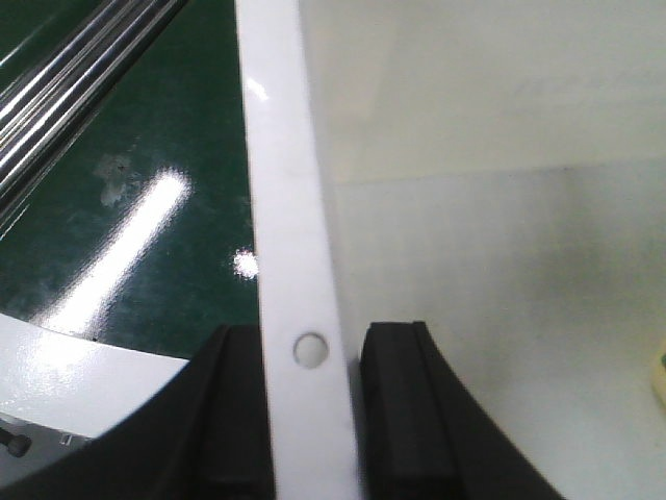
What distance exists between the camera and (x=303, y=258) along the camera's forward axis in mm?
94

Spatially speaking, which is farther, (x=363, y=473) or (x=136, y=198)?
(x=136, y=198)

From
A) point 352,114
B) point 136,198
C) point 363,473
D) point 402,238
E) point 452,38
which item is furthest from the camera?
point 136,198

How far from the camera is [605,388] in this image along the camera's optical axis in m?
0.304

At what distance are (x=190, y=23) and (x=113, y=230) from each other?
259mm

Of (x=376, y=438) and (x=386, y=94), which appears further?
(x=386, y=94)

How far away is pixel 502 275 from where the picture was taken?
0.307m

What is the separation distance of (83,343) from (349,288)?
201mm

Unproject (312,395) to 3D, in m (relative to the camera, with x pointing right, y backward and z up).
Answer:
(-0.001, -0.081, -0.027)

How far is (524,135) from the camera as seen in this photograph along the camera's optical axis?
12.23 inches

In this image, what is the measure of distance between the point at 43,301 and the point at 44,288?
13 millimetres

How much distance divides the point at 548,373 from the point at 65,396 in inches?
12.44

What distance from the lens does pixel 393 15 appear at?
0.693 ft

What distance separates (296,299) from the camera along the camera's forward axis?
0.293 feet

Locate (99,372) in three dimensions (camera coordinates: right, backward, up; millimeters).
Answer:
(-156, -369, -104)

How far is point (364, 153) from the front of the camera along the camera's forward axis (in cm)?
32.6

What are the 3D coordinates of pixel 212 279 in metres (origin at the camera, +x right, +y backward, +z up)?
(-0.087, -0.426, -0.044)

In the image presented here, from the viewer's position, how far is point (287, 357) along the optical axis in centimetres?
8.4

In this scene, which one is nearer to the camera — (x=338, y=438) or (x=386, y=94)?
(x=338, y=438)

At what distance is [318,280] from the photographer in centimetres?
9.1

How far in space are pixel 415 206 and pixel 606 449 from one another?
0.181 m

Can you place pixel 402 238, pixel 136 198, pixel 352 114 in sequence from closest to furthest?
pixel 352 114, pixel 402 238, pixel 136 198

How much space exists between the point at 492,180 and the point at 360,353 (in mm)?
242
